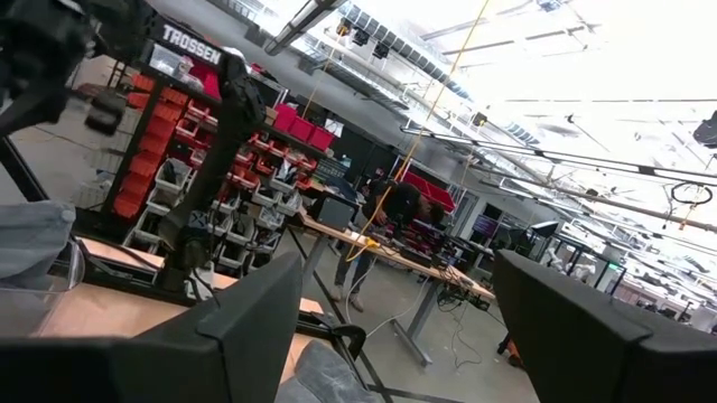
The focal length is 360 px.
Along the viewing direction, how far away is pixel 96,215?
a. 1.28 meters
b. 2.27 meters
c. 0.72 meters
b
Along the viewing direction, how far away is pixel 378,167?
a. 2.29 meters
b. 4.86 meters
b
Along the viewing direction, how far away is pixel 380,252?
a. 4.33 meters
b. 1.42 meters
c. 0.81 meters
d. 2.48 meters
d
Along the viewing direction, how far away is pixel 520,168?
a. 5.09 meters
b. 2.62 meters
c. 9.86 meters
a
Along the viewing direction, how far away is pixel 310,43?
a. 8.83 meters
b. 4.72 meters
b
Along the viewing direction, how far away is pixel 52,142?
a. 1.69 meters
b. 3.32 meters
b
From pixel 96,215, how far is pixel 380,252?
a. 4.79 meters
b. 2.96 meters
c. 1.83 meters
d. 7.74 meters
c
